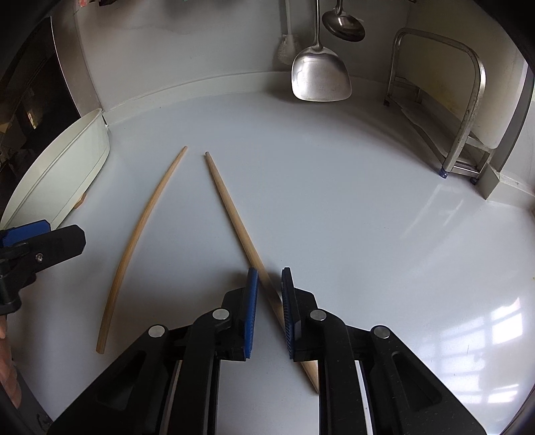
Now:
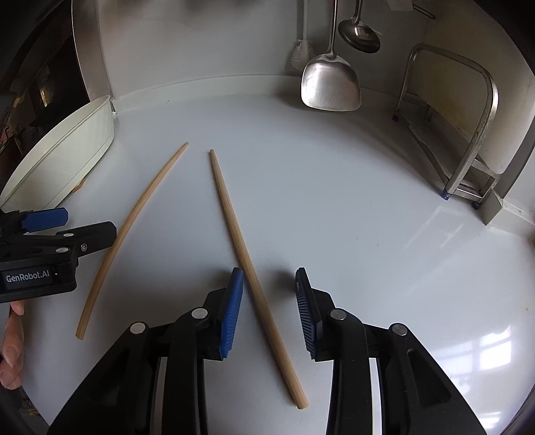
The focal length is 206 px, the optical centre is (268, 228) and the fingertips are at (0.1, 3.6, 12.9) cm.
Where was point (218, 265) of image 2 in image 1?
[229, 266]
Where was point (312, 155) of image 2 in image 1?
[310, 147]
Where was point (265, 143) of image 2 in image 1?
[262, 140]
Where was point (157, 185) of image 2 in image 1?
[162, 191]
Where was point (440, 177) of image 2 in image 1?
[437, 157]
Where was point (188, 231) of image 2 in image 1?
[196, 235]
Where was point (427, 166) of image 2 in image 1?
[423, 147]
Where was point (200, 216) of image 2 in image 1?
[206, 219]
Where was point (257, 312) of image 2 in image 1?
[272, 310]
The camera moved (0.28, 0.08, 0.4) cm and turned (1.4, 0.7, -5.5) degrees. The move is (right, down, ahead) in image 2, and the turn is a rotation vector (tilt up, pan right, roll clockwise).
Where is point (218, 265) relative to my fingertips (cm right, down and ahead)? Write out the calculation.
Match in image 1: (229, 266)
Lens distortion: small
Corrected for the turn = (229, 266) rotated by (-1.4, -0.7, 5.5) degrees = (222, 267)
Parallax in x = 222 - 218 = 4 px, too small to triangulate
Depth by eye ≈ 13.5 cm
Right of the camera = (x - centre x) × depth / focal length = (218 - 268) × 13.5 / 206 = -3.3 cm
Down from the camera = (y - centre y) × depth / focal length = (265 - 228) × 13.5 / 206 = 2.4 cm
From the fingertips = (right, down, depth) - fingertips = (-3.3, 2.4, 13.5) - (0.1, 3.6, 12.9) = (-3.4, -1.2, 0.6) cm
Between the fingers? maybe
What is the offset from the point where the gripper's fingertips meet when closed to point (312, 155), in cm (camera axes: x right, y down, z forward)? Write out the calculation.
Match in image 1: (310, 147)
Lens distortion: small
Corrected for the turn = (310, 147) rotated by (-1.4, -0.7, 5.5) degrees = (314, 157)
Parallax in x = 314 - 312 = 2 px, too small to triangulate
Depth by eye ≈ 20.7 cm
Right of the camera ≈ 4.7 cm
Down from the camera ≈ -7.7 cm
From the fingertips = (right, down, depth) - fingertips = (4.7, -7.7, 20.7) - (0.1, 3.6, 12.9) = (4.6, -11.3, 7.8) cm
Between the fingers? no
